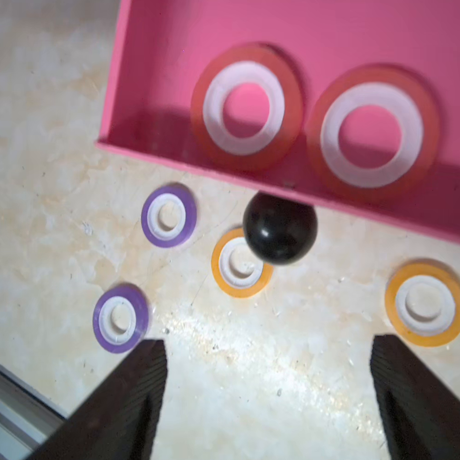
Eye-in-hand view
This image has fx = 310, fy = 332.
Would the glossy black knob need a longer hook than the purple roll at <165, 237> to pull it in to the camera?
No.
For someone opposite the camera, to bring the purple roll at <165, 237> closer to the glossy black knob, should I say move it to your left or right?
Left.
